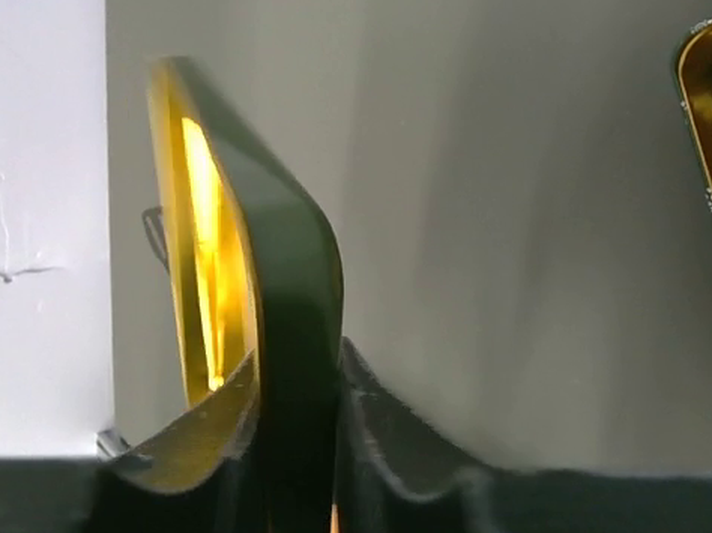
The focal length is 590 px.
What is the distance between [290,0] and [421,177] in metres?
0.183

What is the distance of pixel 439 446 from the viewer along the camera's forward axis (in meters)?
0.080

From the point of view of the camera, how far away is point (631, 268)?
0.280m

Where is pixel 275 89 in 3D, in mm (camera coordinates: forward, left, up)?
(461, 64, 140)

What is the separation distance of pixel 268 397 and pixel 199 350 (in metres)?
0.179

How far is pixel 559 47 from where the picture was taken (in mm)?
293

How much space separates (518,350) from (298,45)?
10.64 inches

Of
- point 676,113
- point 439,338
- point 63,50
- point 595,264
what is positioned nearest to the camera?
point 676,113

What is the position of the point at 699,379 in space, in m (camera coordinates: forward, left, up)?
(0.264, -0.149, -0.049)

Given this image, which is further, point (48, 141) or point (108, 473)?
point (48, 141)

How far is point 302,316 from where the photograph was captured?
0.345 ft

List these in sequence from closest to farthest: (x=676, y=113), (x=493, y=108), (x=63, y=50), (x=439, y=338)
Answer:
1. (x=676, y=113)
2. (x=493, y=108)
3. (x=439, y=338)
4. (x=63, y=50)

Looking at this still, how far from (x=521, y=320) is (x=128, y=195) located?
53.6 centimetres

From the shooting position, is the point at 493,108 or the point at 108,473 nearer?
the point at 108,473

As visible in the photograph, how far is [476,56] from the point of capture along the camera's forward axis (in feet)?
1.070

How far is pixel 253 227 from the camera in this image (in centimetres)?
10.4

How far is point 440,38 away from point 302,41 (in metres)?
0.129

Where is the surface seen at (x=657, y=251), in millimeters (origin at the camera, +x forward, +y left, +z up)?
(270, -135, 7)

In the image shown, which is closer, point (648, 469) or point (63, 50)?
point (648, 469)

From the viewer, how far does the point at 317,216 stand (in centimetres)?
11.0

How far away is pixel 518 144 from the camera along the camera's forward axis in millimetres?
314

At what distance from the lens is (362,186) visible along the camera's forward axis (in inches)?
15.81

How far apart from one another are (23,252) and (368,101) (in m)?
0.577
